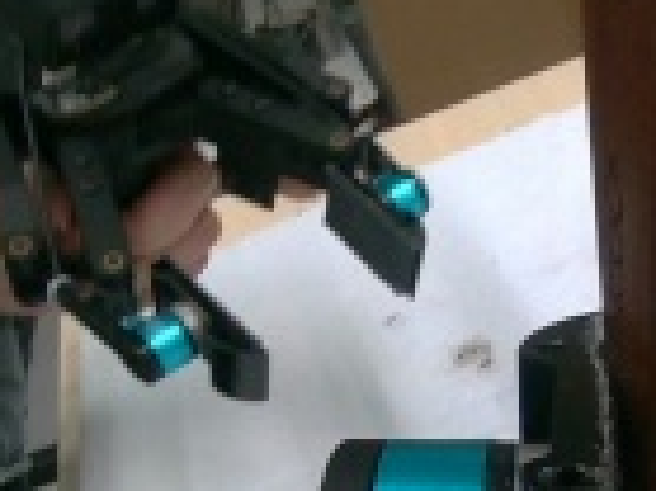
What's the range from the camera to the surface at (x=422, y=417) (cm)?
approx. 40.5 cm

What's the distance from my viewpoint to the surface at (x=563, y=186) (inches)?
approx. 20.1 in

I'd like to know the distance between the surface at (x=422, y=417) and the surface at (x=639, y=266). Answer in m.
approx. 0.334 m

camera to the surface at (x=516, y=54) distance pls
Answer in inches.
approx. 78.1 in

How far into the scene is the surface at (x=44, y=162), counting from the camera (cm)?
approx. 32.3 cm

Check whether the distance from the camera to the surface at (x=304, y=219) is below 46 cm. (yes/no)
no

